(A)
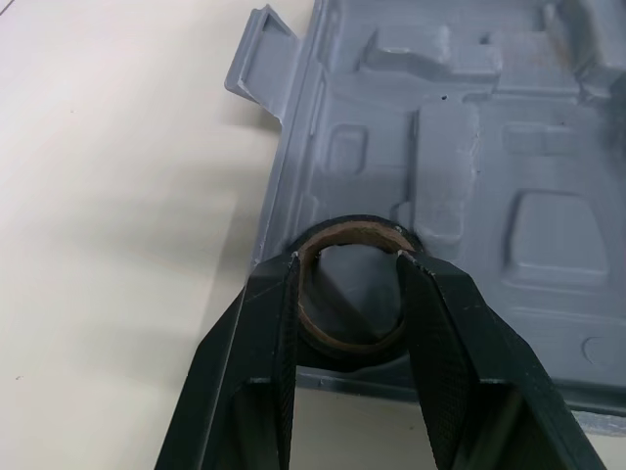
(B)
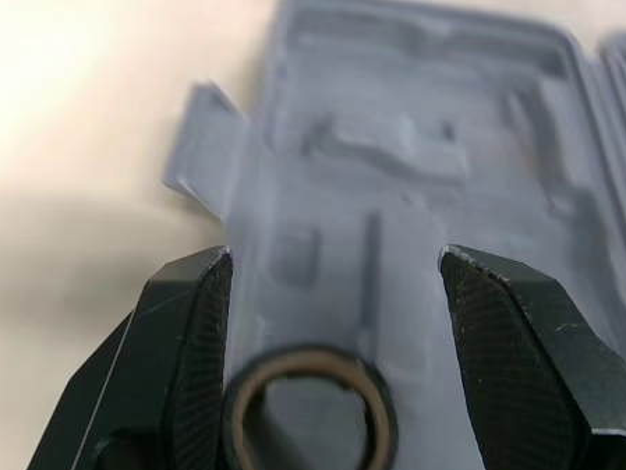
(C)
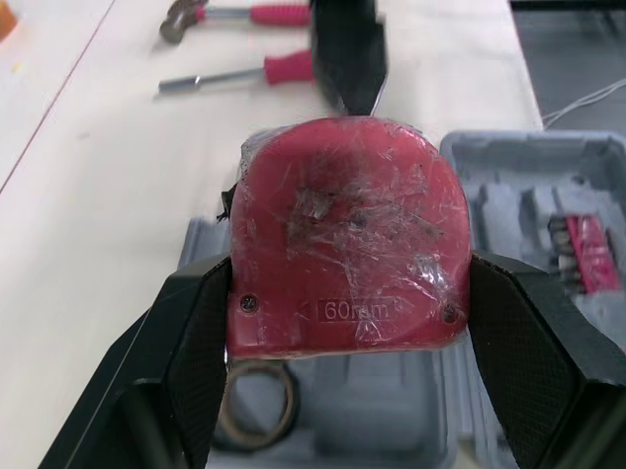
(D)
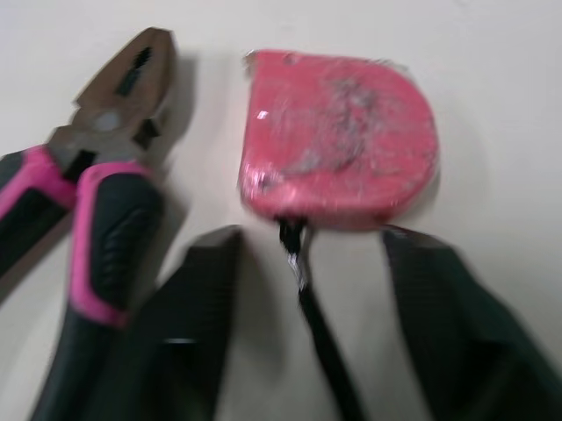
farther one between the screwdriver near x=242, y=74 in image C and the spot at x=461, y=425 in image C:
the screwdriver near x=242, y=74 in image C
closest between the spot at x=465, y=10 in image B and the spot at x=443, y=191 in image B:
the spot at x=443, y=191 in image B
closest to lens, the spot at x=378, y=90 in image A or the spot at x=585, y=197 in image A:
the spot at x=585, y=197 in image A
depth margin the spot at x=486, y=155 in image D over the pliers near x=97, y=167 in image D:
0.9 inches
